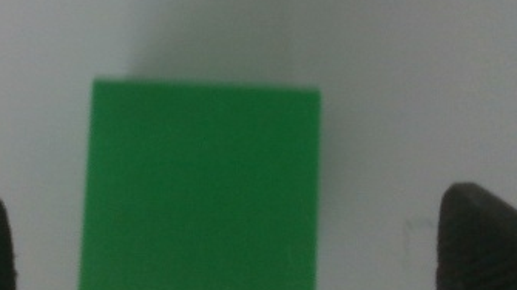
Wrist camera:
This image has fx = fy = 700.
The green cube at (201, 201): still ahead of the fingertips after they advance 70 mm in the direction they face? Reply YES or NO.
NO.
